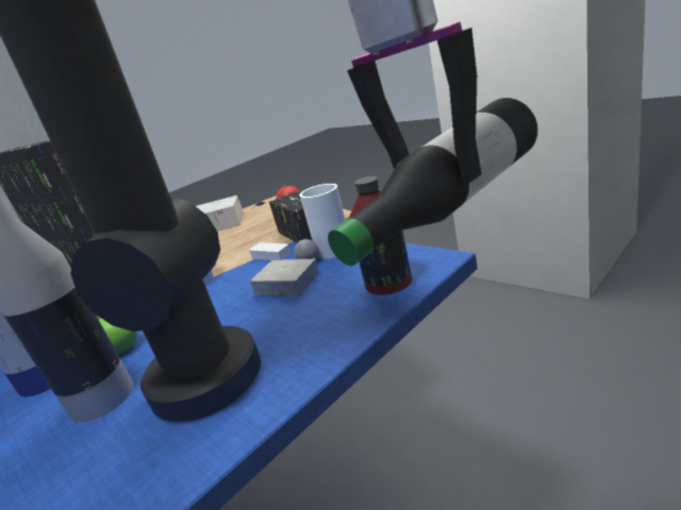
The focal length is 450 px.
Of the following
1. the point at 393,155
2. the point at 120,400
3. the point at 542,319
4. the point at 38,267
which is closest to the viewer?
the point at 393,155

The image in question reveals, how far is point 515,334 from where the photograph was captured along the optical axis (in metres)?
1.561

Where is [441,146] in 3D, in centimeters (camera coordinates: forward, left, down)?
(35.8, -8.1, -8.7)

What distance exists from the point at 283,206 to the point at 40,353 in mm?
481

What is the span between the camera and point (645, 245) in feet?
6.131

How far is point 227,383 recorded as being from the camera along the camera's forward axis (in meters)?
0.474

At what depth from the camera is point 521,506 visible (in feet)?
3.348

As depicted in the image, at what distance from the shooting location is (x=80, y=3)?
1.173 feet

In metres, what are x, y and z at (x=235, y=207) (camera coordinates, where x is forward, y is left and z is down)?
(1.065, 0.250, -0.113)

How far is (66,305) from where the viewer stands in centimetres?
47.8

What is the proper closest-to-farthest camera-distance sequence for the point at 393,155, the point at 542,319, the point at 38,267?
the point at 393,155
the point at 38,267
the point at 542,319

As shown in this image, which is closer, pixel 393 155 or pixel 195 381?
pixel 393 155

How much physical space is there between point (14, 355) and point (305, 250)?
1.382 ft

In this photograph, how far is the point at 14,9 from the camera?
337 mm

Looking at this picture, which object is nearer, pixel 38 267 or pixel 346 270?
pixel 38 267

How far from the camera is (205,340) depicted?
481 mm

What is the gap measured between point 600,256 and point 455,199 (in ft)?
5.168

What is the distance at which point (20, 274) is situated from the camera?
1.463ft

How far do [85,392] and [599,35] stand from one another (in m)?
1.584

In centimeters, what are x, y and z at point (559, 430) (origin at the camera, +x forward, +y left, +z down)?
(117.4, -57.5, 46.3)

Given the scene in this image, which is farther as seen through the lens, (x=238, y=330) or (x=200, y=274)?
(x=238, y=330)

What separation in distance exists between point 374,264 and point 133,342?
1.191ft

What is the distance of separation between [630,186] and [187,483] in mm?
1988
